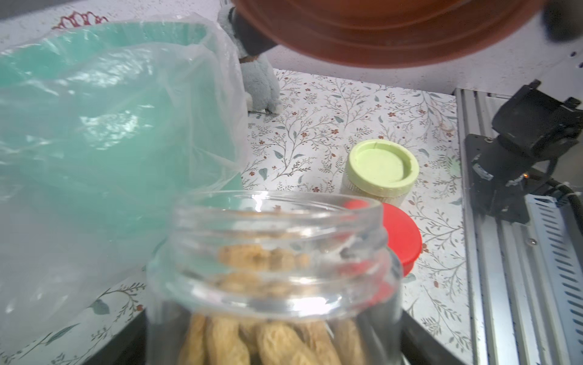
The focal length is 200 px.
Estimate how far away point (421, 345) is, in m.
0.063
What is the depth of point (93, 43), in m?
0.242
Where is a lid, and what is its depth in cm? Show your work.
Position in the image: (383, 166)
Edges: (376, 196), (388, 141)
Apparent size = √((388 − 376)² + (196 − 141)²) = 56 px
Physical size ≈ 7.2 cm
Distance = focal length × physical size / apparent size = 200 × 7.2 / 56 = 25.7 cm
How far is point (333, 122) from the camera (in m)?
0.502
